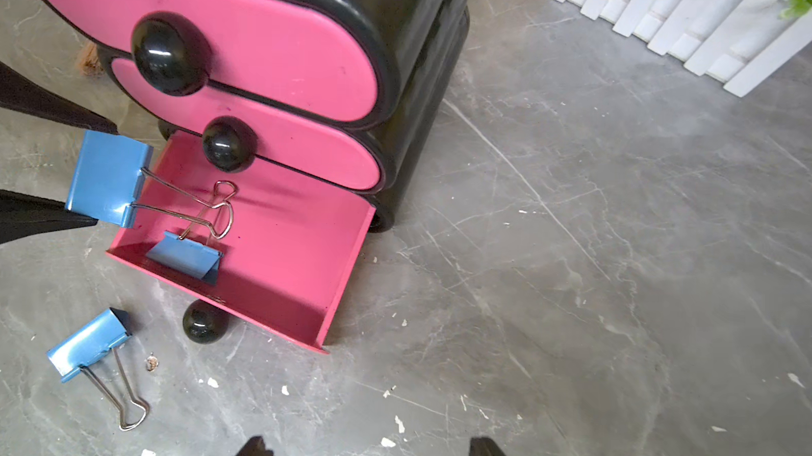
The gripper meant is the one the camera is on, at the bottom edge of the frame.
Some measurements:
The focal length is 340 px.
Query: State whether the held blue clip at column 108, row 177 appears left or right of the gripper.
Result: Left
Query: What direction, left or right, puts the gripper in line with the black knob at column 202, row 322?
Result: Left
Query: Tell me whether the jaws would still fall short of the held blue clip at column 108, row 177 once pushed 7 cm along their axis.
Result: Yep
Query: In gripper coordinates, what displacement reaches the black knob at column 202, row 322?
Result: 11.1 cm left; 5.4 cm down; 13.0 cm forward
